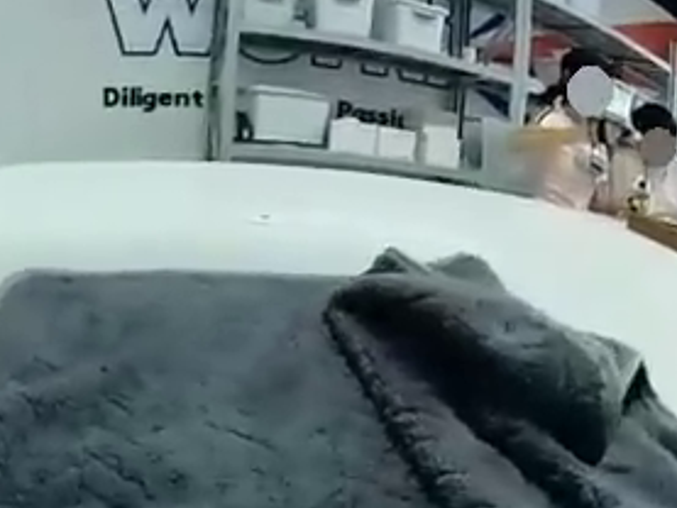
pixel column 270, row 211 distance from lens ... 0.6 m.
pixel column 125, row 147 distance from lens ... 2.6 m.
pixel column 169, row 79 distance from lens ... 2.6 m.
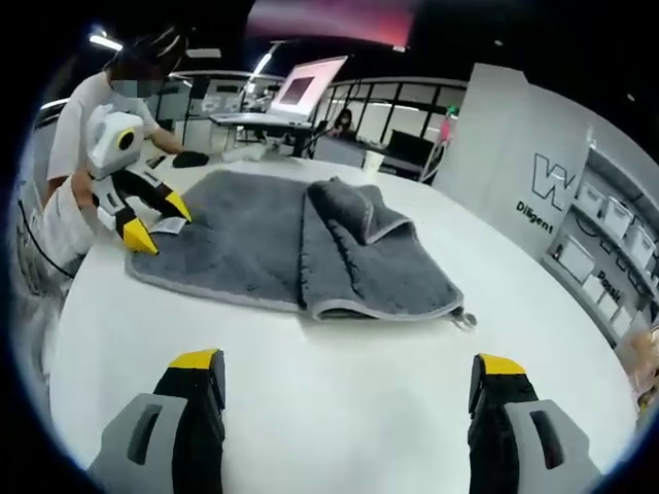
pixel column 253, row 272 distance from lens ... 0.2 m.
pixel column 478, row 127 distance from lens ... 2.0 m.
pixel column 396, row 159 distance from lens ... 2.5 m.
